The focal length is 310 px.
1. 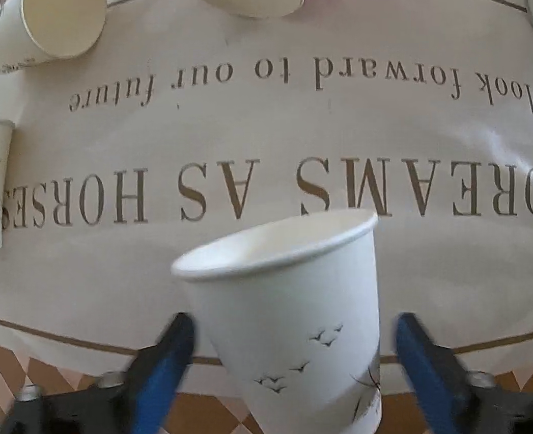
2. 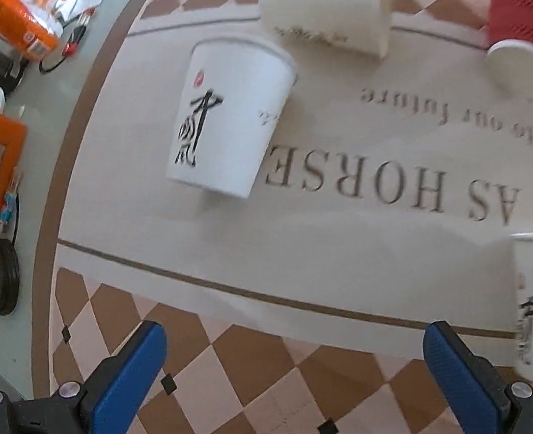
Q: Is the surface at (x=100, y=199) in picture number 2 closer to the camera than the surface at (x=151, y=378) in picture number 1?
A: No.
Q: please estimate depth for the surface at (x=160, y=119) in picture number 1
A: Approx. 156 mm.
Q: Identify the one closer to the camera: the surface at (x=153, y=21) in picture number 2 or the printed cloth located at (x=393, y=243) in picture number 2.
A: The printed cloth located at (x=393, y=243) in picture number 2.
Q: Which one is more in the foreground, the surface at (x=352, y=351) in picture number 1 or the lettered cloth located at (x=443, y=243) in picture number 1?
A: The surface at (x=352, y=351) in picture number 1.
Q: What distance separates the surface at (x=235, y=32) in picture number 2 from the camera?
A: Approx. 243 mm.
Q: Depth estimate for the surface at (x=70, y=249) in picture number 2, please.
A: Approx. 246 mm.
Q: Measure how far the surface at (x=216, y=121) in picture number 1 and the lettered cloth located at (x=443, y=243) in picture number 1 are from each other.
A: Approx. 130 mm.
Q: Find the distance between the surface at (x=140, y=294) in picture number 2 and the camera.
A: Approx. 220 mm.
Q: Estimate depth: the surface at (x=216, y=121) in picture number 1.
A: Approx. 152 mm.
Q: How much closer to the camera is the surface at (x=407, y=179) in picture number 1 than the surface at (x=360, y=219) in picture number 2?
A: 52 mm.
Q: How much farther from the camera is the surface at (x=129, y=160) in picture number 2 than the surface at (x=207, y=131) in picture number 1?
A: 91 mm.
